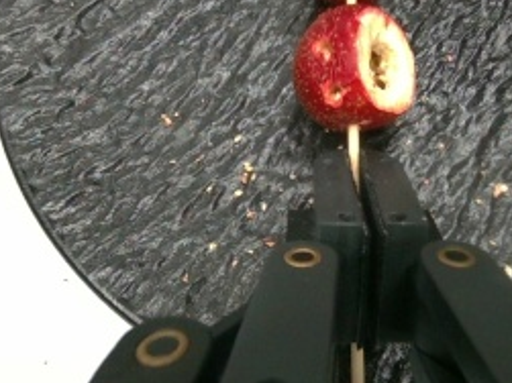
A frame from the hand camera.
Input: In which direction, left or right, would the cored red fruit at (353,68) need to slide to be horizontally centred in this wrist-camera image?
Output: Left
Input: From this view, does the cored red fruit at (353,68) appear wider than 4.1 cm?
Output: Nope
